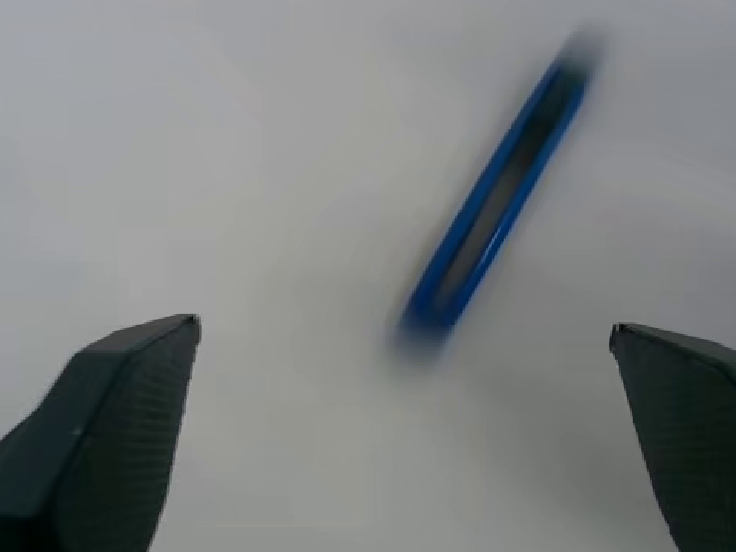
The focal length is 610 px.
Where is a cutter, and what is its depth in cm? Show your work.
Position in the image: (494, 209)
Endpoints: (479, 175), (525, 202)
Span in the image = √((525 - 479)² + (202 - 175)²) = 53 px
True span ≈ 1.8 cm
Distance from the camera = focal length · true span / span in the image = 610 · 1.8 / 53 = 20.7 cm
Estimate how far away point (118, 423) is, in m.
0.069
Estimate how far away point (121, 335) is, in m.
0.097
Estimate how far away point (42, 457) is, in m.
0.060
